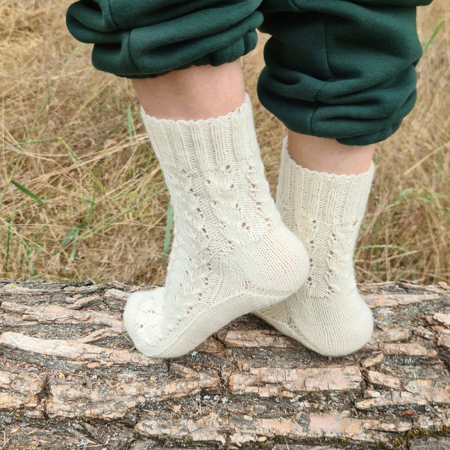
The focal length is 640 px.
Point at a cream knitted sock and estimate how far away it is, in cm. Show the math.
Pixel: (213, 235)
Endpoints: (195, 346), (245, 94)
Size in pixels = sqrt((245 - 195)^2 + (346 - 94)^2) = 257 px
Physical size: about 21.5 cm
Depth = focal length * physical size / size in pixels = 640 * 21.5 / 257 = 53.5 cm
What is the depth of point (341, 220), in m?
0.546
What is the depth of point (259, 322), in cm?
64.3
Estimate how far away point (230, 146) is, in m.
0.484
